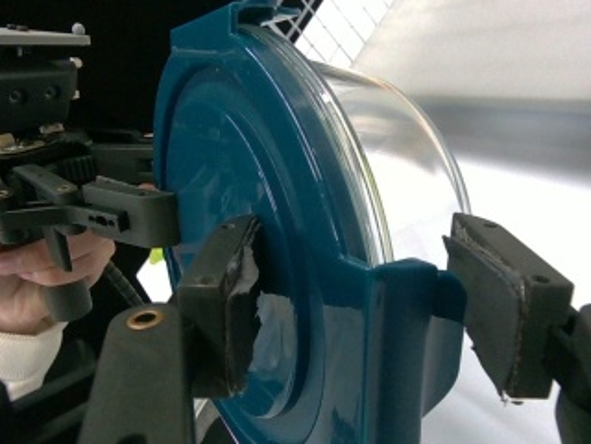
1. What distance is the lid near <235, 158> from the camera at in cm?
I'd estimate 10.8 centimeters.
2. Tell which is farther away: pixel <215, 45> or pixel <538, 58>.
Pixel <538, 58> is further away.
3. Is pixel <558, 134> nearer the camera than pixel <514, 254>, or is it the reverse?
Pixel <514, 254> is nearer.
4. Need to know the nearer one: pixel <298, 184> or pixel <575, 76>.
Pixel <298, 184> is closer.
